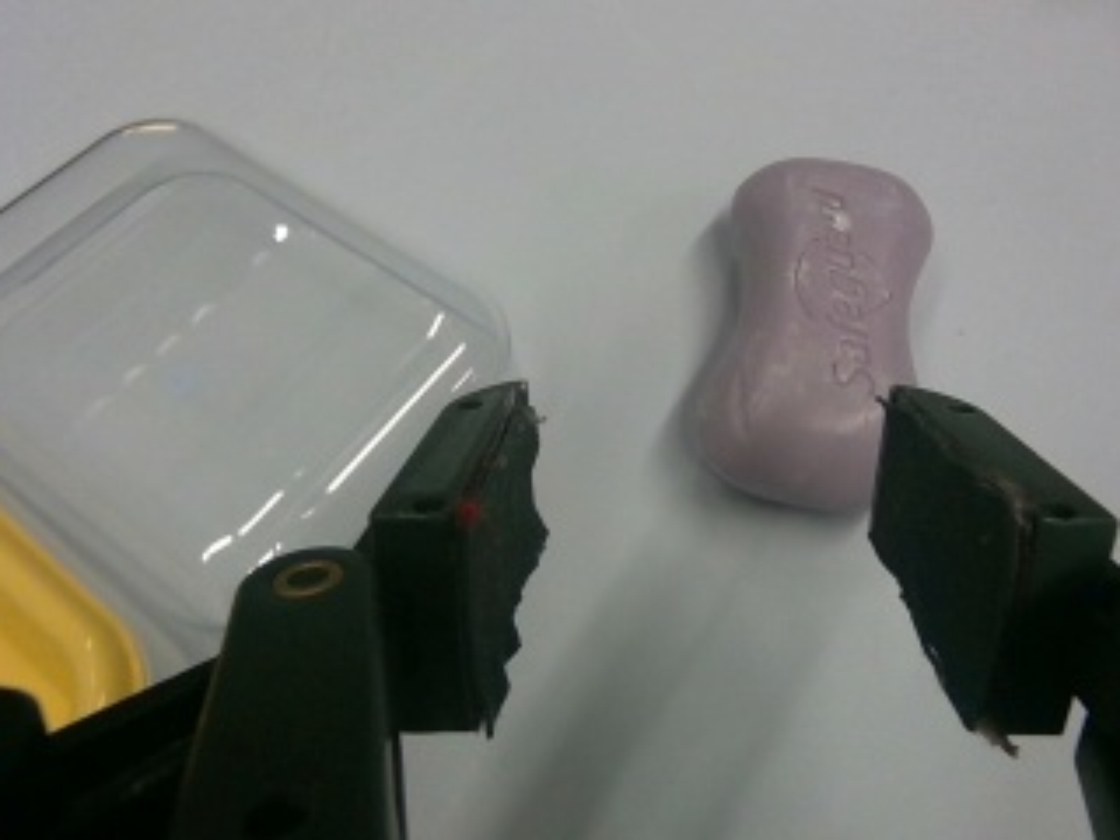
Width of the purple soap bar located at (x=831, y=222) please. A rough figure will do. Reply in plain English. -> I'd put it at 0.04 metres.
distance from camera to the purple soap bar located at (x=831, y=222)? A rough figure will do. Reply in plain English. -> The purple soap bar located at (x=831, y=222) sits about 0.18 metres away.
